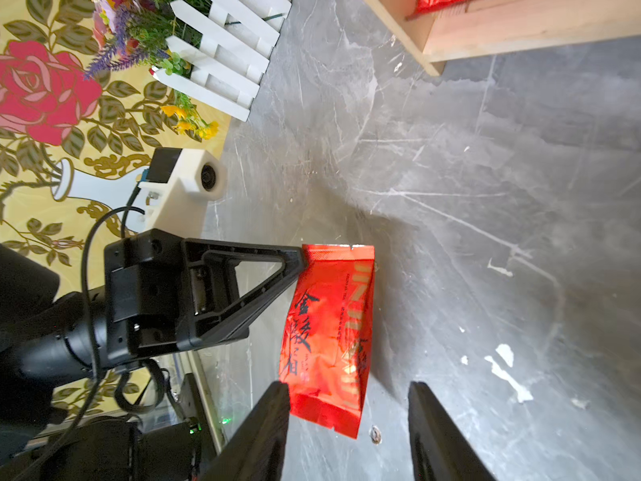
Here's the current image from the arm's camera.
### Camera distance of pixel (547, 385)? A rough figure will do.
The distance from the camera to pixel (547, 385) is 4 inches.

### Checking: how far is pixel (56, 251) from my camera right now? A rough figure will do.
Pixel (56, 251) is at a depth of 19 inches.

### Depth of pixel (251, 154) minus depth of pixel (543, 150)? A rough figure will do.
Pixel (251, 154) is more remote from the camera than pixel (543, 150) by 11 inches.

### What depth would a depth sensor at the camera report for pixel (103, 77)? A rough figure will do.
Relative to the camera, pixel (103, 77) sits at a depth of 17 inches.

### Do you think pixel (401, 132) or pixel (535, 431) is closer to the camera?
Of pixel (535, 431) and pixel (401, 132), the one nearer the lens is pixel (535, 431).

